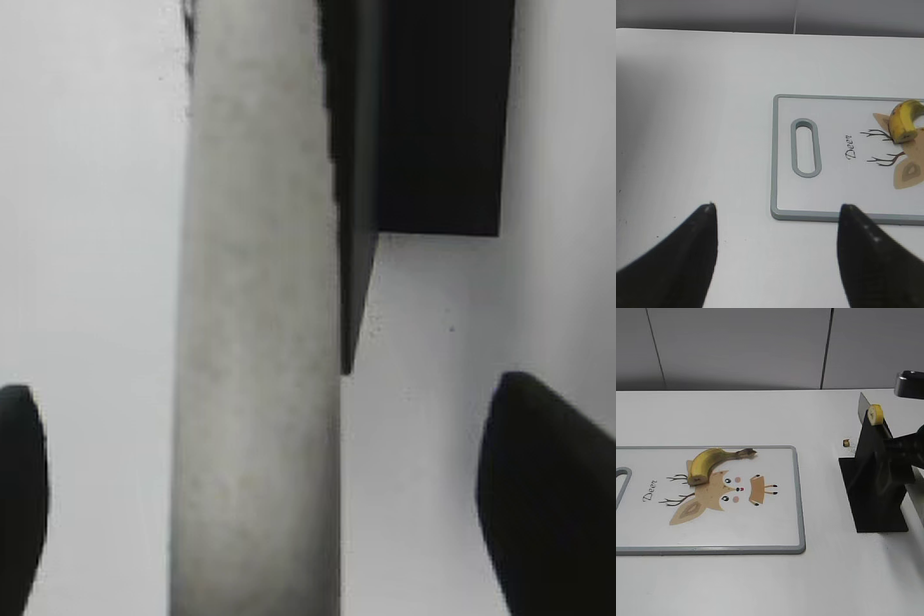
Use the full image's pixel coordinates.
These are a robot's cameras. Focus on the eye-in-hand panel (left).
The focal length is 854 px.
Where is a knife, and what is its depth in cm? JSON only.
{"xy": [250, 410], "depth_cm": 8.6}
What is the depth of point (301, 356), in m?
0.088
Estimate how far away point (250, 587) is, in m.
0.087
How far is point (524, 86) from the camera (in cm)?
21.1
